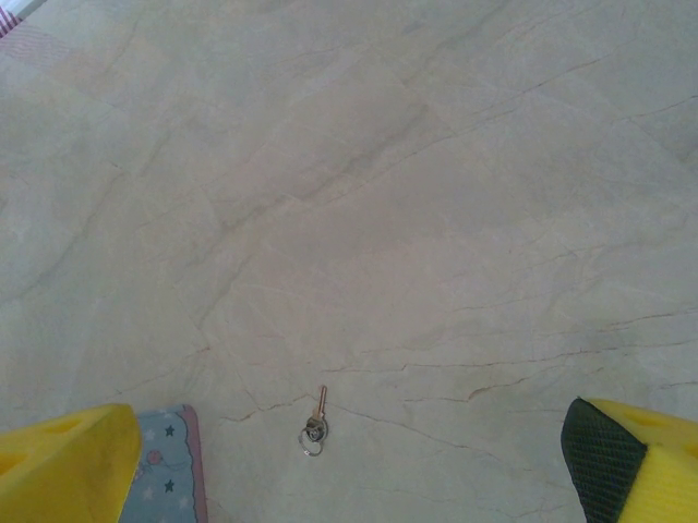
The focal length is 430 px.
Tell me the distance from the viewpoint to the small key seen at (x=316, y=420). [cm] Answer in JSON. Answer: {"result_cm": 23.5}
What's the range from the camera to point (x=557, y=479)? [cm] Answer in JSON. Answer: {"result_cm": 17.6}
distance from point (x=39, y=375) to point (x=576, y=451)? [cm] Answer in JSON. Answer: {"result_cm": 43.2}
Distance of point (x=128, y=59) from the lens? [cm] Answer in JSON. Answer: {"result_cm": 38.8}
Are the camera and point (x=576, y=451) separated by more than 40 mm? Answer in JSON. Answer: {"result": true}
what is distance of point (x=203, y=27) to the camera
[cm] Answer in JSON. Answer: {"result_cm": 34.2}
